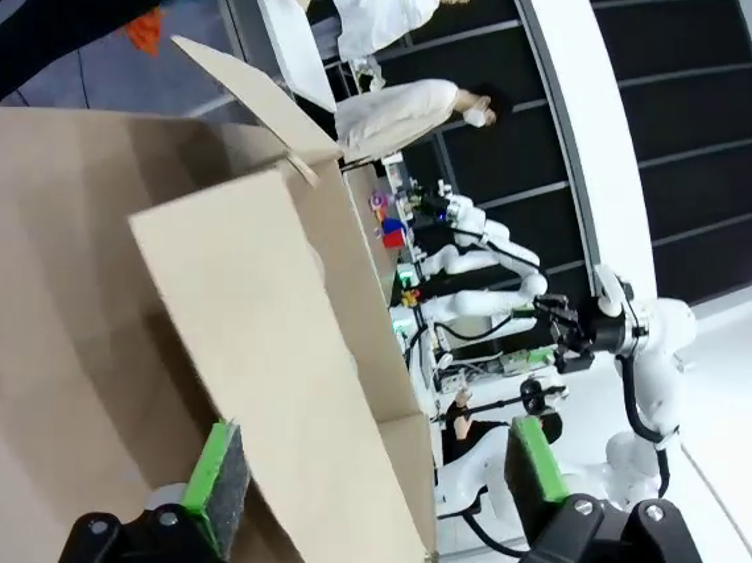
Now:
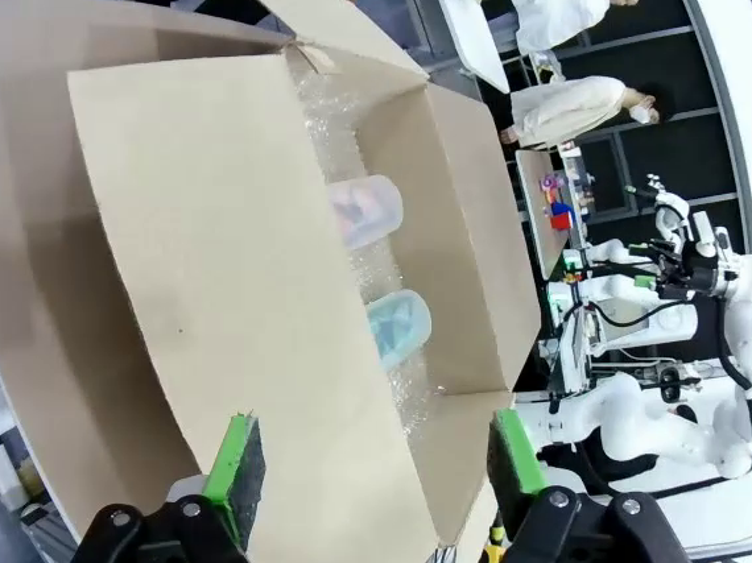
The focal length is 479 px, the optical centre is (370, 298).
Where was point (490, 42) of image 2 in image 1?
[315, 55]
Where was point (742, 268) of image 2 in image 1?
[651, 320]
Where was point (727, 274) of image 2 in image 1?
[636, 331]
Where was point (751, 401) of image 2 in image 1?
[661, 451]
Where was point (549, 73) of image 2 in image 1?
[369, 77]
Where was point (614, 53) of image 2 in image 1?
[436, 51]
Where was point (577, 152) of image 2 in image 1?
[399, 157]
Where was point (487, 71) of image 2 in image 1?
[311, 89]
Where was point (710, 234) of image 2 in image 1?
[617, 288]
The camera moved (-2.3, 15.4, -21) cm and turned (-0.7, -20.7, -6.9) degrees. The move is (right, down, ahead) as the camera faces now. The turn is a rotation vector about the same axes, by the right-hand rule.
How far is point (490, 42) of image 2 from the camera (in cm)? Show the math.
In image 1: (315, 55)
Lens distortion: too large to triangulate
Depth ≈ 143.1 cm
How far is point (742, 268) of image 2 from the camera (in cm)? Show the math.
In image 1: (651, 320)
Lens distortion: too large to triangulate
Depth ≈ 70.1 cm
